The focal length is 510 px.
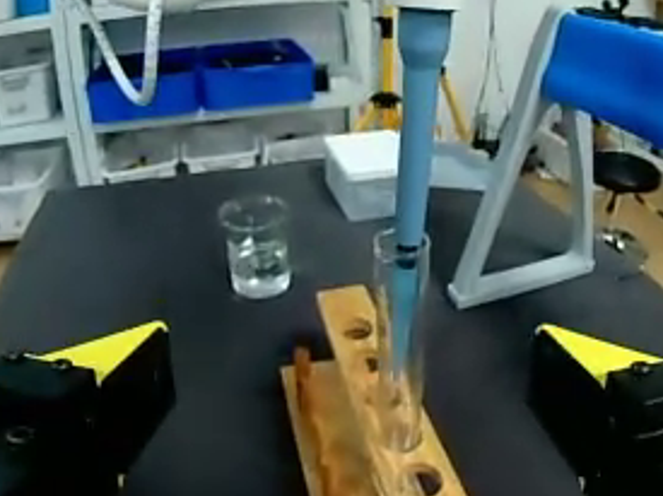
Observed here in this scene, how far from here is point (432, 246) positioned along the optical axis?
56.3 cm

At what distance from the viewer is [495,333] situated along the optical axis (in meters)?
0.434

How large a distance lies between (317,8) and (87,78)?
3.633ft

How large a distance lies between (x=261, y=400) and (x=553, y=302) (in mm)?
284

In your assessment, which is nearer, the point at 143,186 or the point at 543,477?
the point at 543,477

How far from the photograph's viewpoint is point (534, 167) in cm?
258.1

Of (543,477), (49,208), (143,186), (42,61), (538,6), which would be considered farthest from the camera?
(538,6)

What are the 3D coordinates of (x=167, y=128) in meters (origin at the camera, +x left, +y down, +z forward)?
(0.687, -0.477, 2.000)

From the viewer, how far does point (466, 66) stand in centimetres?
251.5

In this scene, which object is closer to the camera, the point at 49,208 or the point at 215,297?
the point at 215,297

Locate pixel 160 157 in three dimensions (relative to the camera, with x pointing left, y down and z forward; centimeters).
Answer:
(72.1, -36.0, 203.0)

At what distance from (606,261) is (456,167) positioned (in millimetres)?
256

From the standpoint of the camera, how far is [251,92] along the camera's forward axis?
5.764 ft

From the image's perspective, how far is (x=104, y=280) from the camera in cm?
51.4

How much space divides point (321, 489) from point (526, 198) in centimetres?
48.6

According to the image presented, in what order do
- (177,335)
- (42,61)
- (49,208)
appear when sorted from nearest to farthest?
1. (177,335)
2. (49,208)
3. (42,61)

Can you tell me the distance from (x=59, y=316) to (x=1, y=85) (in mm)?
1663

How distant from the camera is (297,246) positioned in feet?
1.880

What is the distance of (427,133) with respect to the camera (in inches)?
6.04

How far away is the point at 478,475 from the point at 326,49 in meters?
2.278

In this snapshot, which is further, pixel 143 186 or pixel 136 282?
pixel 143 186

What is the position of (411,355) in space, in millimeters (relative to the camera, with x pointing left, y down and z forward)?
(-32, 45, 206)

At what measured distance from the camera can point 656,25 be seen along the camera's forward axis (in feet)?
5.858
